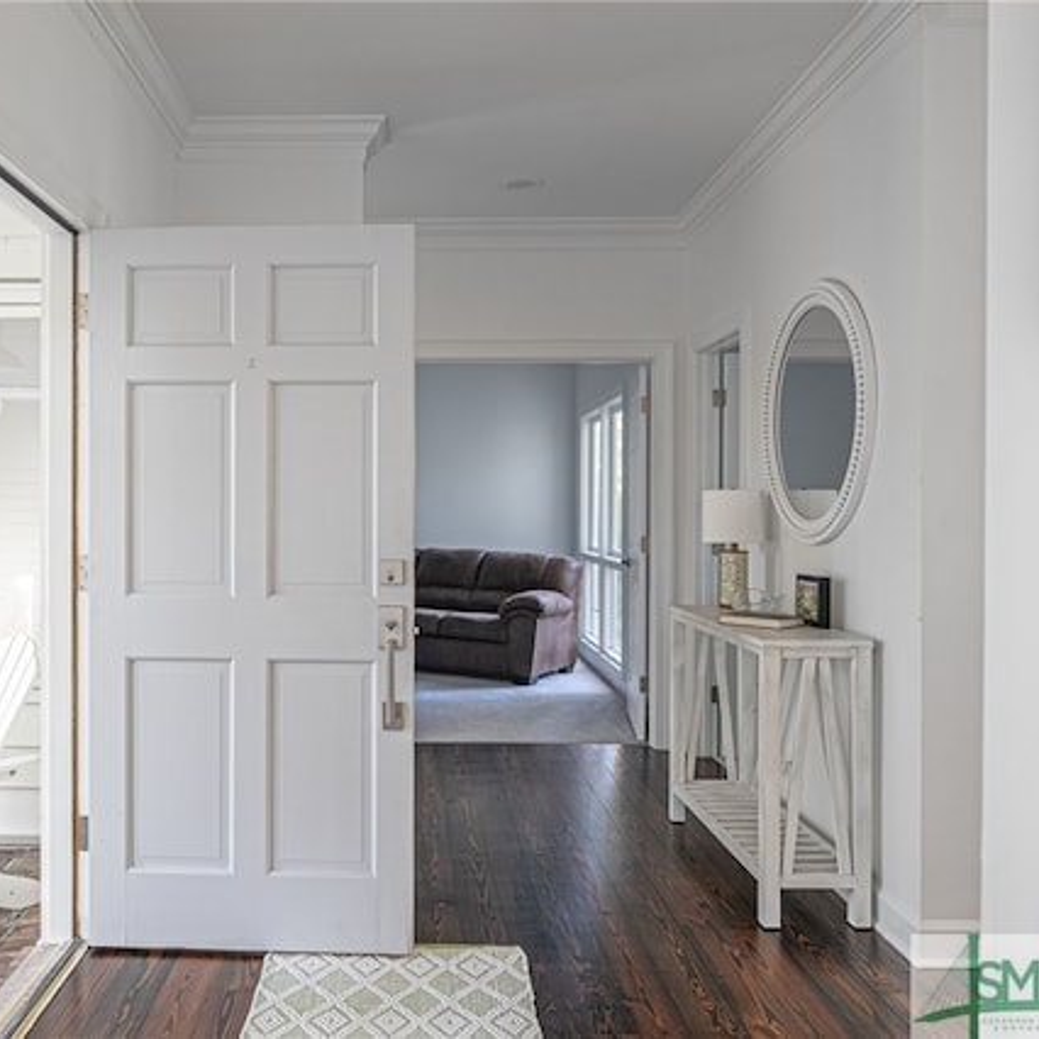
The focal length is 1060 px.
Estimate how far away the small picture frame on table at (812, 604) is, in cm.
348.4
